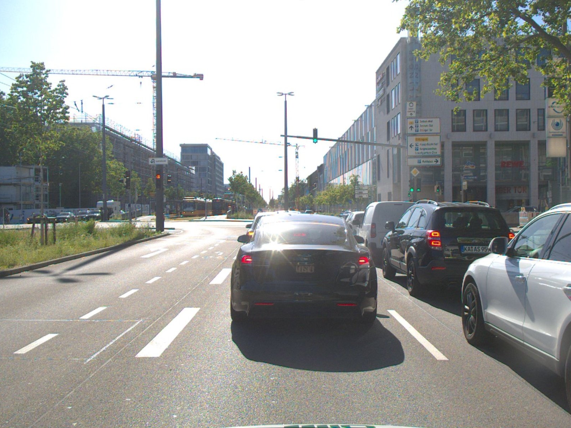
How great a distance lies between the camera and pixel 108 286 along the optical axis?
11.5 meters

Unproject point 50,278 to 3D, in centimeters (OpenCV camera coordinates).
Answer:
(-512, 133, 1271)

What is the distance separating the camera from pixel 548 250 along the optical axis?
516cm

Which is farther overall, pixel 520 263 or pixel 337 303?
pixel 337 303

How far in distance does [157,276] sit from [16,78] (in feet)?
31.9

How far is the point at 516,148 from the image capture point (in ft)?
235

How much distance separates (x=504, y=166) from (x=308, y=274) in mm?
66907

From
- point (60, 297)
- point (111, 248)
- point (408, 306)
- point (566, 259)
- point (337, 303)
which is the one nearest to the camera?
point (566, 259)

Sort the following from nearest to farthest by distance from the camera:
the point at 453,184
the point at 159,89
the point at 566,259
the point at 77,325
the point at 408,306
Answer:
the point at 566,259, the point at 77,325, the point at 408,306, the point at 159,89, the point at 453,184

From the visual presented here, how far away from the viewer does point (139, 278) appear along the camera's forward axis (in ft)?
41.7

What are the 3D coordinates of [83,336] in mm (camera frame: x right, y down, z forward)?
(-2452, 1413, 7063)

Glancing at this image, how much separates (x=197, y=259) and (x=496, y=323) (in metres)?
12.4

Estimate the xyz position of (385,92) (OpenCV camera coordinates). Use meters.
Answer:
(13.74, -15.86, 78.72)

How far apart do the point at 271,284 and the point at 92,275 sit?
7.34m

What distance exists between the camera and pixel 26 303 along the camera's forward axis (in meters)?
9.38

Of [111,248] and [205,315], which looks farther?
[111,248]

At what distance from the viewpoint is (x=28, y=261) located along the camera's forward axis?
48.3ft

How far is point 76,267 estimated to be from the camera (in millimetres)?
14722

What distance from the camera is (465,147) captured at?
7196cm

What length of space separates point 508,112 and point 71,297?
67.1m

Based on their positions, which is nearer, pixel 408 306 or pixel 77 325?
pixel 77 325

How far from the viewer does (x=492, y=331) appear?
6536 mm

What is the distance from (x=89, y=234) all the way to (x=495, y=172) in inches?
2346
